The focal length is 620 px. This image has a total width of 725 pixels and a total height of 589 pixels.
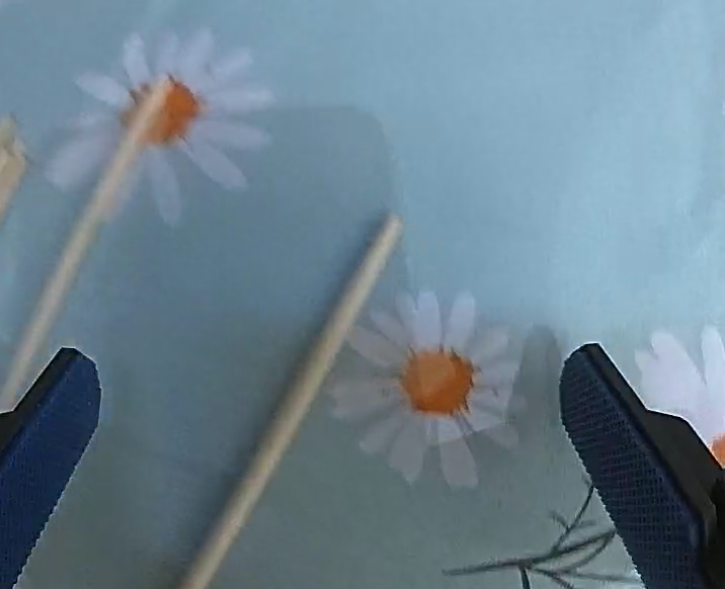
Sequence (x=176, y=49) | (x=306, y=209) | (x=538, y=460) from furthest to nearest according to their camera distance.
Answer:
(x=176, y=49)
(x=306, y=209)
(x=538, y=460)

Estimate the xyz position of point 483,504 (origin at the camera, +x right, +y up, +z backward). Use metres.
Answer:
(0.025, -0.043, -0.121)

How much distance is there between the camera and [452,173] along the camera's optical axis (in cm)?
14.6

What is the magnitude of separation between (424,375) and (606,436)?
4.4 centimetres

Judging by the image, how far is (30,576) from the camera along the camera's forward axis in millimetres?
122

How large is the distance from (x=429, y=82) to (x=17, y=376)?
130 mm

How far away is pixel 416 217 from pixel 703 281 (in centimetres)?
7.0

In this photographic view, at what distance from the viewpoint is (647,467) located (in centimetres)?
8.3

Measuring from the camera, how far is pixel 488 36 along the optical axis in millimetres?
159

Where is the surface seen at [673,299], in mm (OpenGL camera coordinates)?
(71, -3, -130)

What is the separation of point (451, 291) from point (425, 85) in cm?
5.7

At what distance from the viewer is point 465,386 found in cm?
13.0

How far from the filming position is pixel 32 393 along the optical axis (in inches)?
3.74

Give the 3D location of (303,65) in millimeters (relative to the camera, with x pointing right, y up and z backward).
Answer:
(-16, 62, -162)

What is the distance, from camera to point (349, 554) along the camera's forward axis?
120mm

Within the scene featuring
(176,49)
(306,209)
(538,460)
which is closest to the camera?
(538,460)

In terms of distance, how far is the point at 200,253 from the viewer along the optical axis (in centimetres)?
14.5

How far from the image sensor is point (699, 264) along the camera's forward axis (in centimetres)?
13.2

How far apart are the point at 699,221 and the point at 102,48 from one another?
17.8cm

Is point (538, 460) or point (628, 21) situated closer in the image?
point (538, 460)

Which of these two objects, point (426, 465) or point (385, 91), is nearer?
point (426, 465)

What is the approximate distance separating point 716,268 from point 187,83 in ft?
0.48

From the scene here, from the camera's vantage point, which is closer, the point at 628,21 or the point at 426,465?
the point at 426,465
